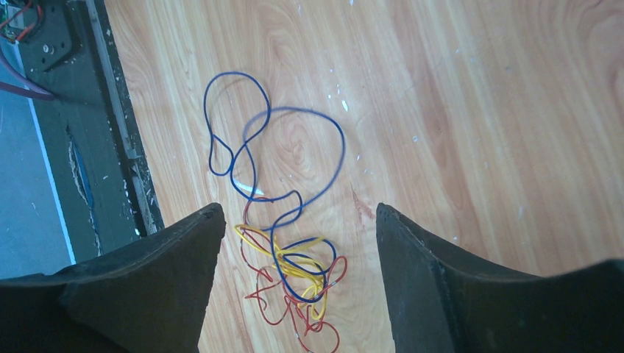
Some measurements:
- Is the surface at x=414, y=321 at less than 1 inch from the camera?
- No
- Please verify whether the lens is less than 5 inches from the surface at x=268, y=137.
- No
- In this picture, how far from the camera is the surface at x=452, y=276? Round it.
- 3 inches
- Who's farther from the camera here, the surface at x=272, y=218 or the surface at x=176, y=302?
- The surface at x=272, y=218
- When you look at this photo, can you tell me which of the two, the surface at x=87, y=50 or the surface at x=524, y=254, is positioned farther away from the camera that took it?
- The surface at x=87, y=50
